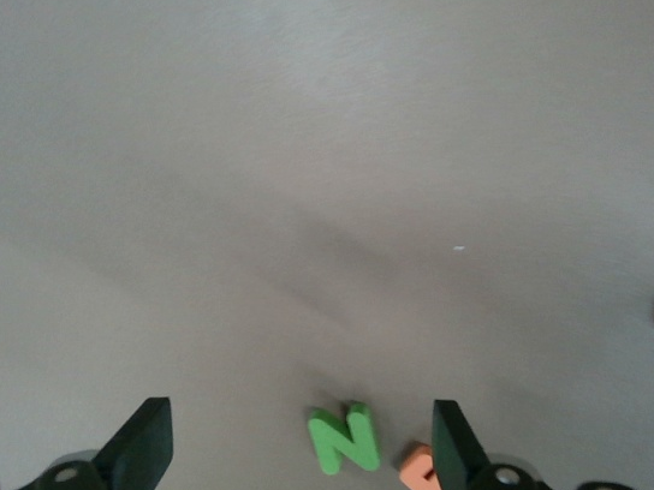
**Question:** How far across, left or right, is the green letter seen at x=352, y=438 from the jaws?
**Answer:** About 2.1 centimeters right, I think.

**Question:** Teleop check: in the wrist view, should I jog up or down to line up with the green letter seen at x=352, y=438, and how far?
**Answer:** 3.5 centimeters down relative to the gripper axis.

